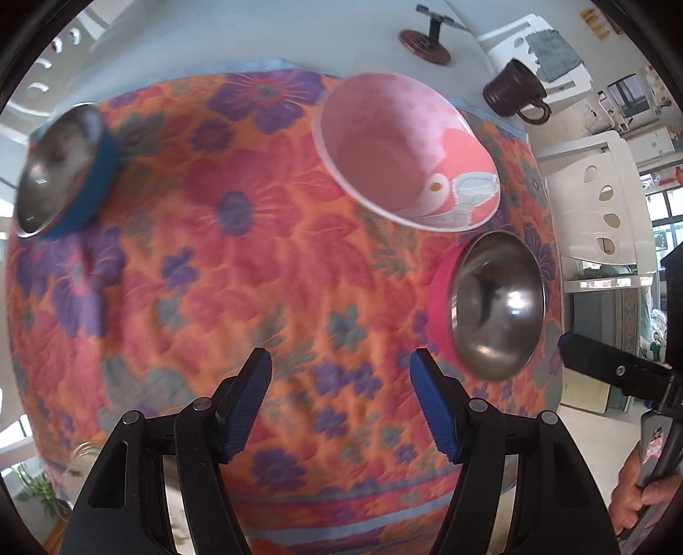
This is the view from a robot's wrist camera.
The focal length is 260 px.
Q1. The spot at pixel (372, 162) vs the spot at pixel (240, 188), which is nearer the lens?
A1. spot at pixel (240, 188)

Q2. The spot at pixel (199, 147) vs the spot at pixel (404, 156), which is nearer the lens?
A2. spot at pixel (199, 147)

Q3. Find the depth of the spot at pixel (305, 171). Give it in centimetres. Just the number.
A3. 20.7

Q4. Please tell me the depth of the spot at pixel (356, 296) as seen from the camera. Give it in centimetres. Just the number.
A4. 21.2

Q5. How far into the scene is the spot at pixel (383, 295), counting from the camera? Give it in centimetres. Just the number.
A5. 21.8

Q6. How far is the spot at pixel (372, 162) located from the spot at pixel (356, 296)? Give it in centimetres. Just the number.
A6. 12.4

